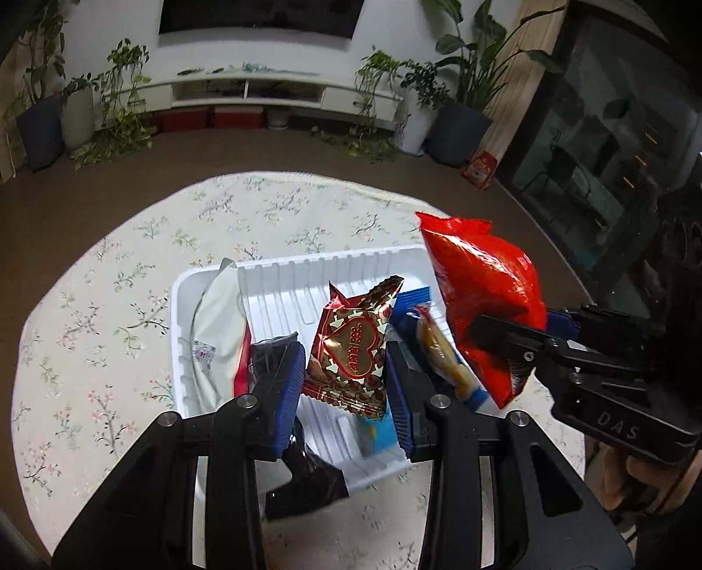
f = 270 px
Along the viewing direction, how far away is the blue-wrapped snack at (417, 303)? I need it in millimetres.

263 millimetres

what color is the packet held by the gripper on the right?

It's red.

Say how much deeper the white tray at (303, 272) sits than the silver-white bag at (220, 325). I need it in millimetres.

86 millimetres

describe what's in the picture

Gripper jaws are around a small snack packet over a plastic tray of snacks on a round floral-covered table, with another gripper holding a packet at the right and potted plants in the background.

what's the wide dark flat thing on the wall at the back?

looks like a TV

